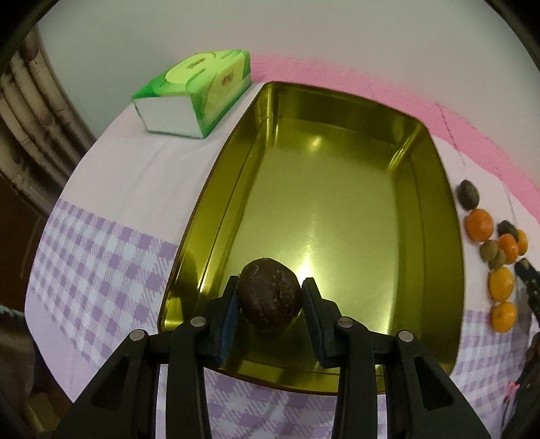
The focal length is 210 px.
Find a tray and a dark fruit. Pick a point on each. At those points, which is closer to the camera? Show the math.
Tray: at (332, 185), depth ≈ 17.3 cm
Dark fruit: at (269, 288), depth ≈ 10.3 cm
Depths: 10.3 < 17.3
Closer: dark fruit
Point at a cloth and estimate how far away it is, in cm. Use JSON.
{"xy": [115, 227], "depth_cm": 15.6}
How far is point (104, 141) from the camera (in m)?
0.22
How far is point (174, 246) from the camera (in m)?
0.15
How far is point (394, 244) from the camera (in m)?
0.15
